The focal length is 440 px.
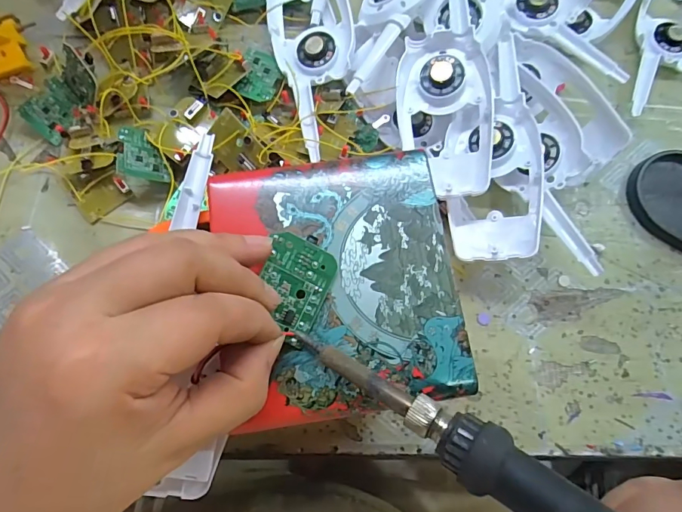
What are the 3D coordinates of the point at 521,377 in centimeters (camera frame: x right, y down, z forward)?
(11.3, 7.6, 27.2)

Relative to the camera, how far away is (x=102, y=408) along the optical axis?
0.378ft

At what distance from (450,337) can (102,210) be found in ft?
0.800

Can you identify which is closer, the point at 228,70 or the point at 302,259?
the point at 302,259

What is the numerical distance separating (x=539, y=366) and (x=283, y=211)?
0.190m

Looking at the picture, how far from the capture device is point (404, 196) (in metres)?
0.205

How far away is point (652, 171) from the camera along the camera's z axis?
1.030 ft

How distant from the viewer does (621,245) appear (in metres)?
0.301

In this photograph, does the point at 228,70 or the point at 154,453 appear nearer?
the point at 154,453

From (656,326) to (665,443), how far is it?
2.80 inches

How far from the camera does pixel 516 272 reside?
0.961 feet

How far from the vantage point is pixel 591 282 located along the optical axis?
292mm

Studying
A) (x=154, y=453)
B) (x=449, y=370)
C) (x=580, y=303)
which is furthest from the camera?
(x=580, y=303)

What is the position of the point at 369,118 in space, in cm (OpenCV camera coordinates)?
(2.0, -9.8, 31.1)

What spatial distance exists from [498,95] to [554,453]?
22.8 cm

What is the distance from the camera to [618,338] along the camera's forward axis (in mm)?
280

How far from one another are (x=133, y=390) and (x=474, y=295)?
22.2 centimetres

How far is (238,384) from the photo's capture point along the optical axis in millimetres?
153

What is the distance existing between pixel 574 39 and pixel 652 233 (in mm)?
145

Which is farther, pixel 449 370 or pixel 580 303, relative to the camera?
pixel 580 303

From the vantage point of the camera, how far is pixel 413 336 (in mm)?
187

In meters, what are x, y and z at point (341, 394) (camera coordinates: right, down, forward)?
(0.000, 0.058, 0.181)

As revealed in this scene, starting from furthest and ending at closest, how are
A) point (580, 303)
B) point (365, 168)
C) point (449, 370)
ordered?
point (580, 303), point (365, 168), point (449, 370)
